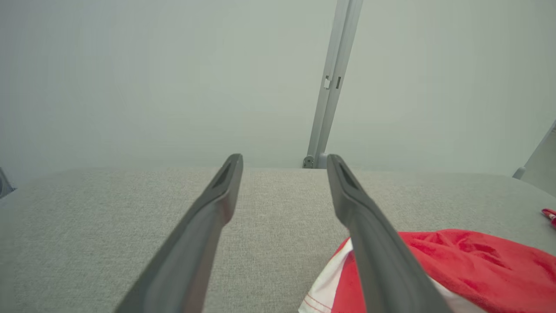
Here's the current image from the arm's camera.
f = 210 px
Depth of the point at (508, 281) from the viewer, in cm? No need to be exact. About 18 centimetres.
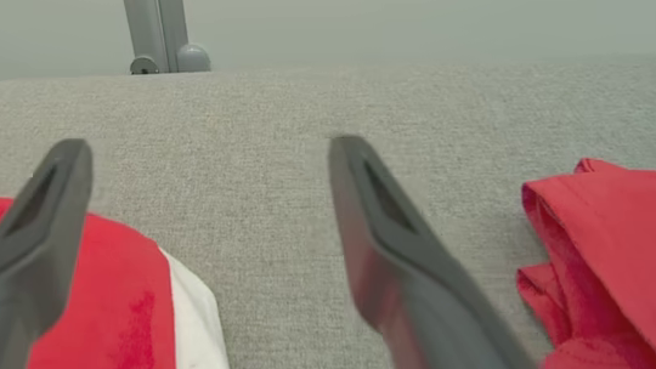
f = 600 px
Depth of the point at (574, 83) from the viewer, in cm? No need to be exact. About 41 centimetres.
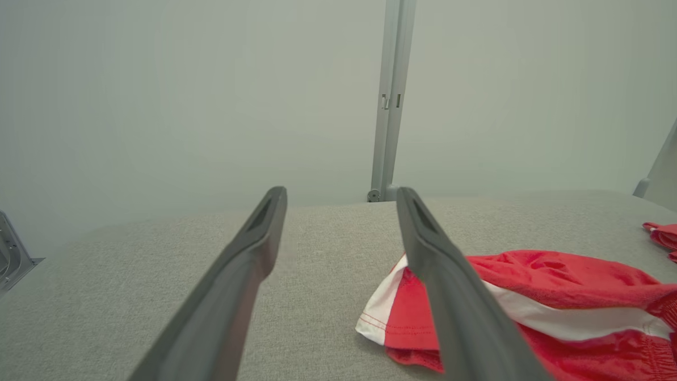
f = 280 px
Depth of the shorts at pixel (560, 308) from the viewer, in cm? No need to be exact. About 21 centimetres.
